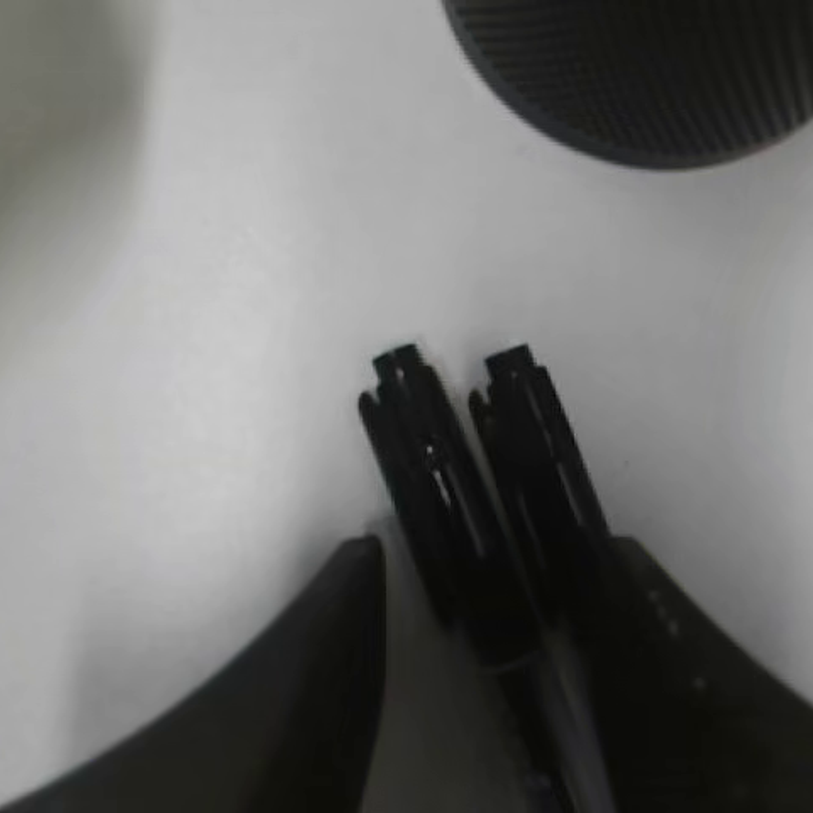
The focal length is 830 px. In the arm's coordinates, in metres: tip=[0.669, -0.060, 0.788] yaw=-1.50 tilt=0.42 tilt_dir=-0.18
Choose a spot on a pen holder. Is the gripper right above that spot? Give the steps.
Pen holder: pixel (707, 68)
Where the gripper would land: (487, 621)
Gap right in the image: about 0.024 m
Gap up in the image: about 0.072 m
Image right, in the arm's axes = (cos(yaw), sin(yaw)) = (cos(-1.50), sin(-1.50)) = (0.071, -0.997)
Image up, in the arm's axes = (-sin(yaw), cos(yaw)) = (0.997, 0.071)
Move = gap right * image right + gap up * image up = 0.024 * (0.071, -0.997) + 0.072 * (0.997, 0.071) = (0.073, -0.019) m
Goal = tip + move = (0.669, -0.060) + (0.073, -0.019) = (0.742, -0.079) m
Distance to move = sqrt(0.073^2 + (-0.019)^2) = 0.075 m
Lined up (within 0.02 m)? 0.075 >= 0.02, so no
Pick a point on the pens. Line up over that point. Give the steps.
Pens: pixel (436, 492)
Where the gripper would land: (487, 621)
Gap right in the image: about -0.008 m
Gap up in the image: about 0.019 m
Image right, in the arm's axes = (cos(yaw), sin(yaw)) = (cos(-1.50), sin(-1.50)) = (0.071, -0.997)
Image up, in the arm's axes = (-sin(yaw), cos(yaw)) = (0.997, 0.071)
Move = gap right * image right + gap up * image up = -0.008 * (0.071, -0.997) + 0.019 * (0.997, 0.071) = (0.018, 0.009) m
Goal = tip + move = (0.669, -0.060) + (0.018, 0.009) = (0.687, -0.051) m
Distance to move = sqrt(0.018^2 + 0.009^2) = 0.02012 m
Already lined up (within 0.02 m)? 0.02012 >= 0.02, so no
